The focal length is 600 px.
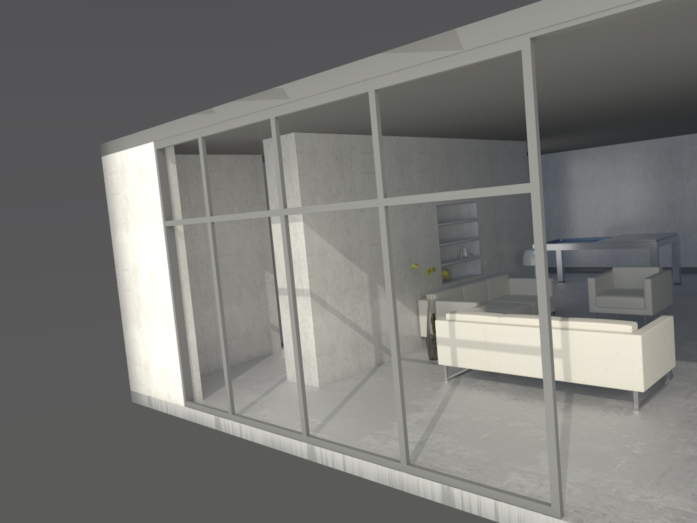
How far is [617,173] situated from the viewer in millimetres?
11697

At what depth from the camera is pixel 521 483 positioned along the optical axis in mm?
3612

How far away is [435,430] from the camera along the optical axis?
4563 mm

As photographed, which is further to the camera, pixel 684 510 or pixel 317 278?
pixel 317 278

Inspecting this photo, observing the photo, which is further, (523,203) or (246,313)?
(523,203)

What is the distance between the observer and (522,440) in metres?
4.23

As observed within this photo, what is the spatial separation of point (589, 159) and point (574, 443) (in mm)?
9177

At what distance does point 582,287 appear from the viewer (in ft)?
34.8

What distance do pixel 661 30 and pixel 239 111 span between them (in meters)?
2.87

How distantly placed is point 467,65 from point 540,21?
451mm

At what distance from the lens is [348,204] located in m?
3.95

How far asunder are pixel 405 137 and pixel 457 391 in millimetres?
3049

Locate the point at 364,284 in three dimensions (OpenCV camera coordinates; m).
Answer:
(0.17, 0.24, 6.48)

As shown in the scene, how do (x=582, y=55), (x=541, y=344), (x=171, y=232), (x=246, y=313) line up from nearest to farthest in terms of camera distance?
(x=541, y=344), (x=582, y=55), (x=171, y=232), (x=246, y=313)

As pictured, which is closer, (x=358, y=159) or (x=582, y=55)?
(x=582, y=55)

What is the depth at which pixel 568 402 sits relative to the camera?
193 inches

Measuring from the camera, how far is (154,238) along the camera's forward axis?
574cm

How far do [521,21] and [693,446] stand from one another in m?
2.89

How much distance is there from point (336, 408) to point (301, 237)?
167cm

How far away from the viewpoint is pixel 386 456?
13.7 feet

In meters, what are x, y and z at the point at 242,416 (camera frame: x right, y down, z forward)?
(-0.90, 1.32, 5.14)

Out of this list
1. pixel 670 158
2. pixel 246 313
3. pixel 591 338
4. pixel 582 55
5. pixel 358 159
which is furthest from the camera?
pixel 670 158

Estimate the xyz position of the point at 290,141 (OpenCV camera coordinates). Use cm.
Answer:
(-56, -116, 583)
